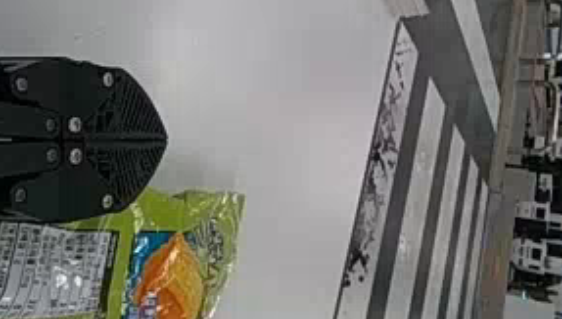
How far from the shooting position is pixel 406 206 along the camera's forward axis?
3.01 m

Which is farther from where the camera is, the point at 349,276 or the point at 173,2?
the point at 349,276

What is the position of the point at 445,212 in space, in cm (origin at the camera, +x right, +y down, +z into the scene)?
(153.6, 49.1, 394.9)

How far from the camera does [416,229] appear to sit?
3228 mm

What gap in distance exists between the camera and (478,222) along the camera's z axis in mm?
5393

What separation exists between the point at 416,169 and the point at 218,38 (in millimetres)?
2992

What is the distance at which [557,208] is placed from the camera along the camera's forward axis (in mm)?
8525

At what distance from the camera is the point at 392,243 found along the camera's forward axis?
2.84 meters

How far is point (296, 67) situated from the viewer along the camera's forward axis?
1.293 feet

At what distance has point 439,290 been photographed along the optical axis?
398.8 centimetres

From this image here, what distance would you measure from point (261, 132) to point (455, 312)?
16.450 feet

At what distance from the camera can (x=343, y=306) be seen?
2295 mm

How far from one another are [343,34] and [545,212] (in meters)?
9.11

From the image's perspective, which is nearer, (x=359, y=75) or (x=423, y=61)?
(x=359, y=75)

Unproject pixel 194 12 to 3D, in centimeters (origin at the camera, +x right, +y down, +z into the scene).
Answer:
(-5.9, -10.1, 28.9)

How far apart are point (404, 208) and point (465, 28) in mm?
2142

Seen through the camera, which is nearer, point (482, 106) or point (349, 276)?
point (349, 276)

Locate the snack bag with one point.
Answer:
[165, 294]
